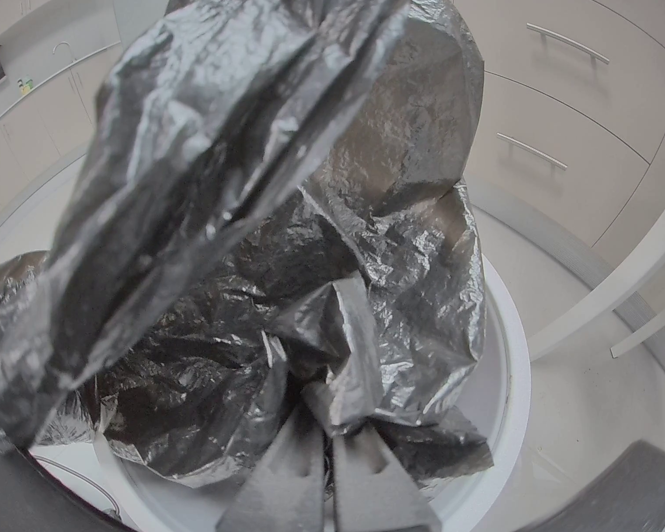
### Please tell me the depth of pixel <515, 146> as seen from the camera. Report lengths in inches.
About 14.1 inches.

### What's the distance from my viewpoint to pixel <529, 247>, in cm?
47.4 centimetres from the camera.

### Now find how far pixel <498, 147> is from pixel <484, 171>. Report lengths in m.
Best guess: 0.064 metres.

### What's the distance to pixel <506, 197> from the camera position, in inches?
I'd say 17.6 inches.

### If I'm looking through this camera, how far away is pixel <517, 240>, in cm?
The depth is 48.7 centimetres.

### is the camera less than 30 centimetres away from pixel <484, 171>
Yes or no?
no

